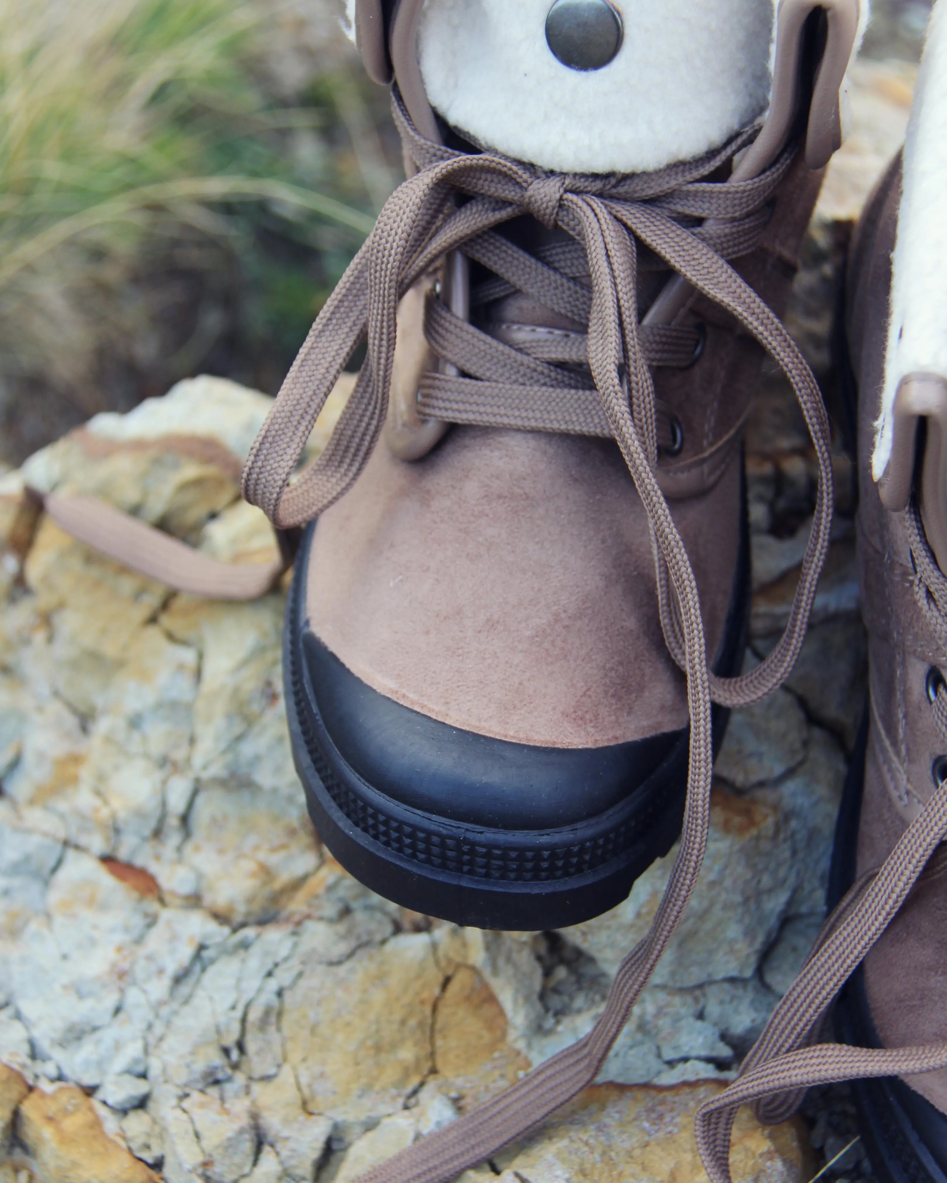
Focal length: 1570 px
- How wide is the black rubber sole seen at (489, 853), for grasping purposes? Report lengths in mm.
- about 100mm
- open gripper how much for the brown suede upper seen at (548, 549)? Report lengths in mm.
- about 119mm
- Report the point-to-point distance between the black rubber sole seen at (489, 853) and the brown suede upper seen at (548, 549). Report lengths in mm.
- about 74mm
